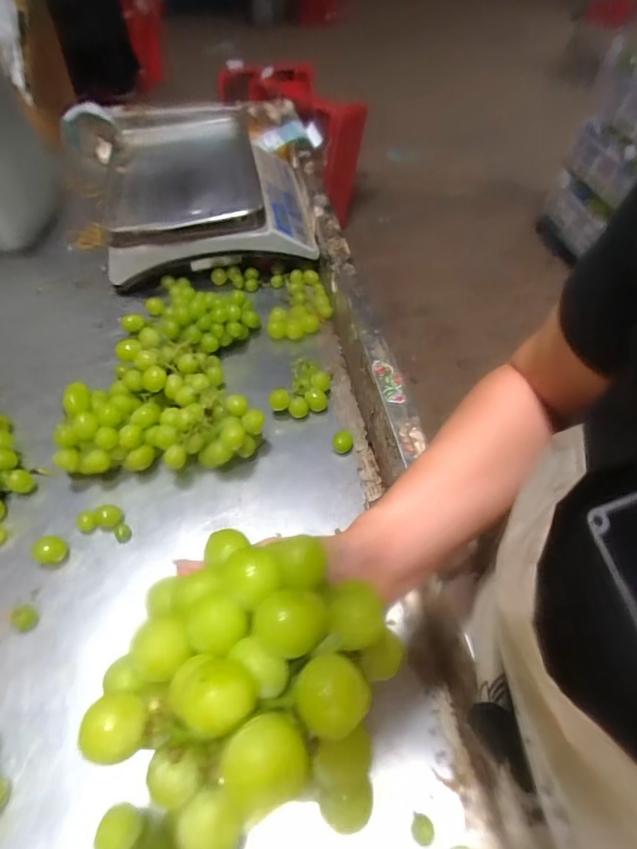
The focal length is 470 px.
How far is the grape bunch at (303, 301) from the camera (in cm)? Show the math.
Edges: (299, 269), (299, 341)
Physical size ≈ 11.1 cm
Size in the image = 341 − 269 = 72 px
Depth = focal length × physical size ÷ size in the image = 470 × 11.1 ÷ 72 = 72.5 cm
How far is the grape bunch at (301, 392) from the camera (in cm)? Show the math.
Edges: (269, 396), (330, 396)
Physical size ≈ 7.8 cm
Size in the image = 330 − 269 = 61 px
Depth = focal length × physical size ÷ size in the image = 470 × 7.8 ÷ 61 = 60.1 cm
